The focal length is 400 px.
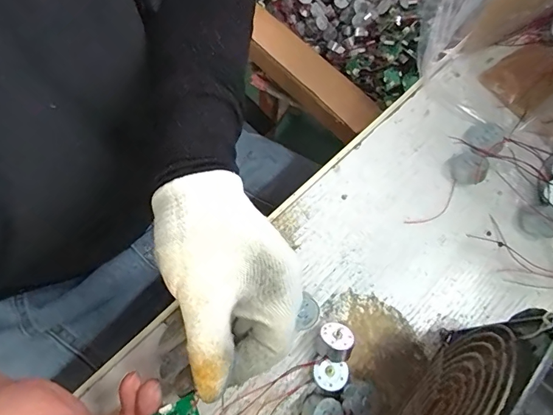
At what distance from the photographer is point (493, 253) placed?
304 millimetres

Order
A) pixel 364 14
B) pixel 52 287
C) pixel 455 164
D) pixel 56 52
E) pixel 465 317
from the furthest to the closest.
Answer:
pixel 364 14
pixel 52 287
pixel 455 164
pixel 465 317
pixel 56 52

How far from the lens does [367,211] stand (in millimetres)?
317

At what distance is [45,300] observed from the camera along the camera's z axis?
1.229ft

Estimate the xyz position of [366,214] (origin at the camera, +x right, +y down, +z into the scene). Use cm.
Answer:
(7.1, 0.5, 31.7)

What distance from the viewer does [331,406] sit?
0.839ft

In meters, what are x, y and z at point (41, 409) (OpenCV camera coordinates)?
(-0.114, 0.098, 0.192)

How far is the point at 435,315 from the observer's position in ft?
0.958

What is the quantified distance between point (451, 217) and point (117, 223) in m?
0.295

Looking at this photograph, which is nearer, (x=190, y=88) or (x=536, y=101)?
(x=190, y=88)

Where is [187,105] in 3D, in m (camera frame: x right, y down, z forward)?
(-0.056, -0.063, 0.245)

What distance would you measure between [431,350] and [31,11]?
329 millimetres

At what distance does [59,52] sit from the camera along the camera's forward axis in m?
0.244

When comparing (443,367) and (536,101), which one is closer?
(443,367)

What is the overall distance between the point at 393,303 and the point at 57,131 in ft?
0.886

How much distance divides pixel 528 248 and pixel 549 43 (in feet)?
0.627

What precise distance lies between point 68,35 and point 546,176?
355mm

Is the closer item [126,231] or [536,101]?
[536,101]

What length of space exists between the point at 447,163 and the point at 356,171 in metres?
0.076

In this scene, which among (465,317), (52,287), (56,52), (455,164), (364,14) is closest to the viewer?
(56,52)

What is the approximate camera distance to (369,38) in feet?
1.868

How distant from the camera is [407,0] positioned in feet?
1.813

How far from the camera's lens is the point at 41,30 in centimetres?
22.8
